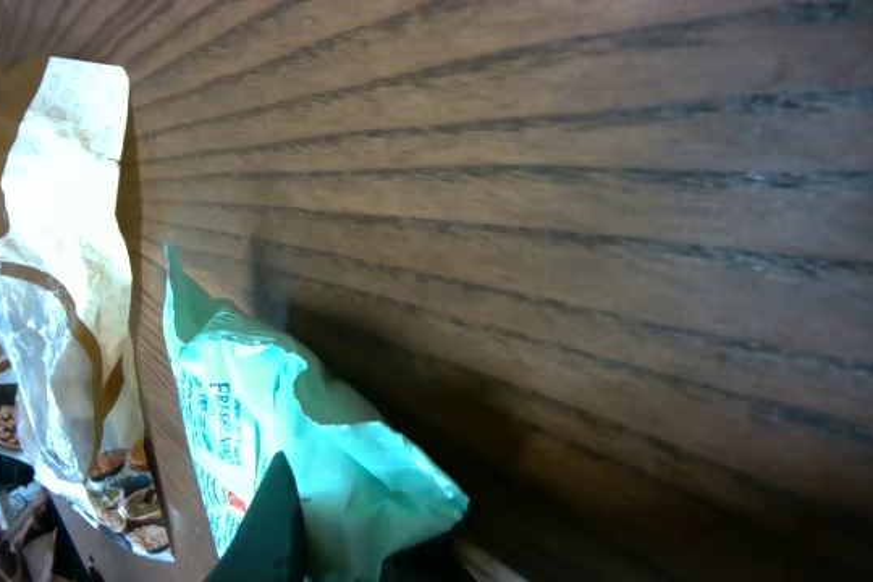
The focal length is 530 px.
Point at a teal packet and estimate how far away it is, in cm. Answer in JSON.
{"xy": [264, 404], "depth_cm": 8.8}
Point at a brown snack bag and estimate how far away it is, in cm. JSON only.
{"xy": [34, 112], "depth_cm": 17.1}
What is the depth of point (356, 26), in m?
0.083
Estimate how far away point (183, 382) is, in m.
0.104
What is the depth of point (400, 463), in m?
0.070
